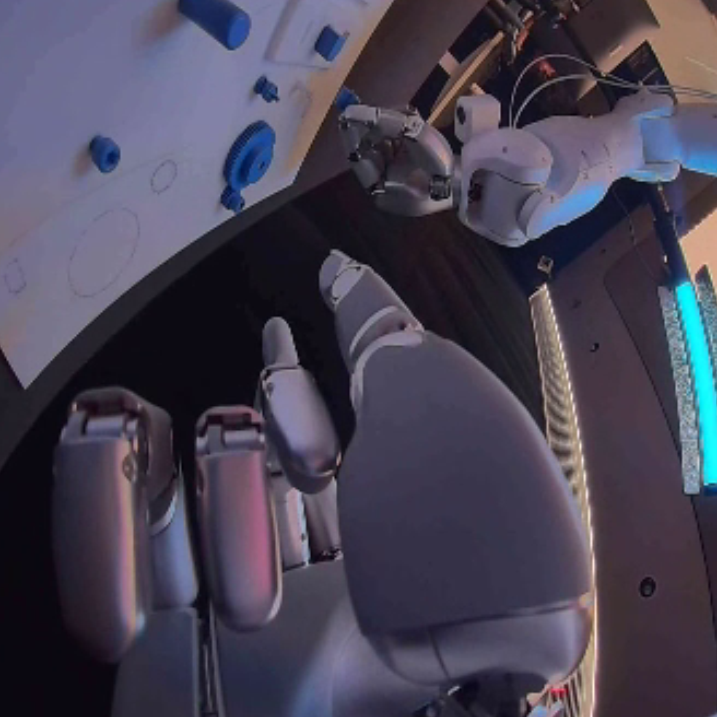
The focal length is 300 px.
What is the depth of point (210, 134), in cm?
18.3
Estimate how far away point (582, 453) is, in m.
1.318
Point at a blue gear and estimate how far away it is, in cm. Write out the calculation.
Position in the image: (248, 158)
Edges: (221, 201), (270, 126)
Apparent size = √((270 − 221)² + (201 − 126)²) = 90 px
Physical size ≈ 7.7 cm
Depth = focal length × physical size / apparent size = 300 × 7.7 / 90 = 25.7 cm
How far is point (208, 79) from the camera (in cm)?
13.9
